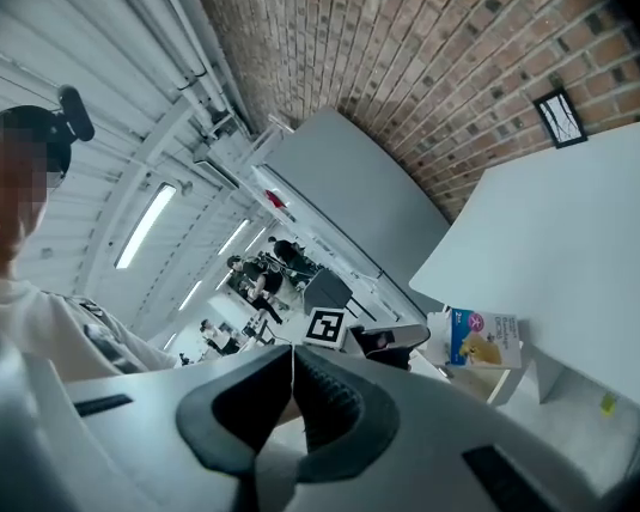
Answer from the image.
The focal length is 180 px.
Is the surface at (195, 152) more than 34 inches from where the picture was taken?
Yes.
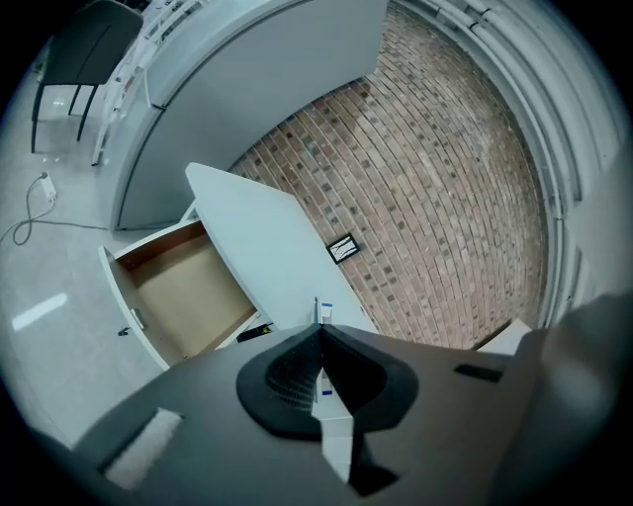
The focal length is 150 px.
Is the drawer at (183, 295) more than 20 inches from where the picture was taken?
No.
